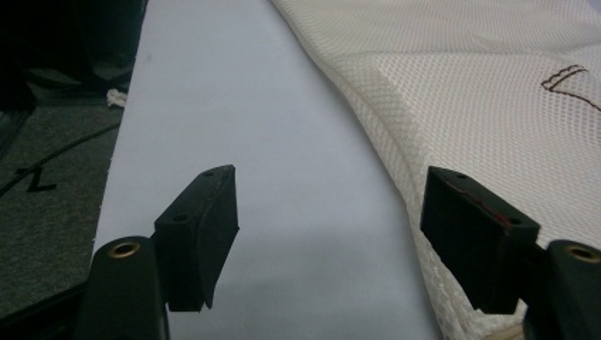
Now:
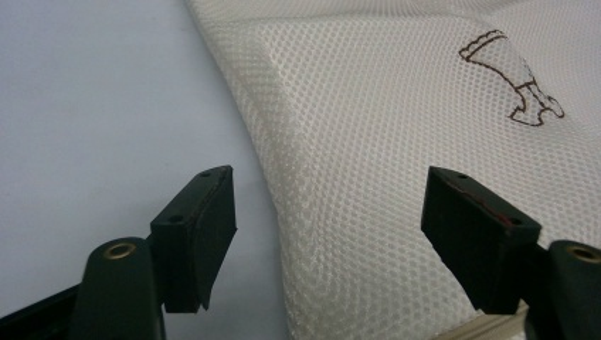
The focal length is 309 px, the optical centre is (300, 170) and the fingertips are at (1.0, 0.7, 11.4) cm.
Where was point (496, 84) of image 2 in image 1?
[584, 110]
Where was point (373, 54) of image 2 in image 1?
[465, 81]
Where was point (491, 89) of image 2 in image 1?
[578, 114]
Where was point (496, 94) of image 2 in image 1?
[585, 118]
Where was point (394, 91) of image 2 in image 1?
[487, 112]
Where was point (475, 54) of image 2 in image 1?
[558, 85]
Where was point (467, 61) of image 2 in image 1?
[550, 91]
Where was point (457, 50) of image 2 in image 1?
[539, 82]
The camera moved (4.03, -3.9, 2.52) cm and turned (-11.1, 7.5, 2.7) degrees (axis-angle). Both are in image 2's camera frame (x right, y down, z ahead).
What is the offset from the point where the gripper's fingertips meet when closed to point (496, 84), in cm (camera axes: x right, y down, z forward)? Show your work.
Match in image 1: (584, 110)
Lens distortion: small
Corrected for the turn = (584, 110) rotated by (11.1, -7.5, -2.7) degrees = (526, 42)
Shift in y = 42 - 84 = -42 px
Pixels from centre = 42 - 170 = -128 px
Depth = (focal length · move down - pixels from centre · move ahead) / shift = (309 · (-3.9) - (-128) · 2.52) / (-42) = (-1205.1 - (-322.56)) / (-42) = -882.54 / (-42) = 21.0 cm
Right of the camera ≈ 13.5 cm
Down from the camera ≈ -5.9 cm
From the fingertips = (right, down, depth) - fingertips = (13.5, -5.9, 21.0) - (1.0, 0.7, 11.4) = (12.5, -6.6, 9.6) cm
Between the fingers? no
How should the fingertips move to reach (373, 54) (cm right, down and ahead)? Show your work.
Match in image 1: (465, 81)
Lens distortion: small
Corrected for the turn = (465, 81) rotated by (11.1, -7.5, -2.7) degrees = (421, 12)
Shift in x = 421 - 373 = 48 px
Pixels from centre = 421 - 300 = 121 px
Depth = (focal length · move right - pixels from centre · move ahead) / shift = (309 · 4.03 - 121 · 2.52) / 48 = (1245.27 - 304.92) / 48 = 940.35 / 48 = 19.6 cm
Right of the camera = (x - centre x) · depth / focal length = (373 - 300) · 19.6 / 309 = 4.6 cm
Down from the camera = (y - centre y) · depth / focal length = (54 - 170) · 19.6 / 309 = -7.4 cm
From the fingertips = (right, down, depth) - fingertips = (4.6, -7.4, 19.6) - (1.0, 0.7, 11.4) = (3.6, -8.1, 8.2) cm
Between the fingers? no
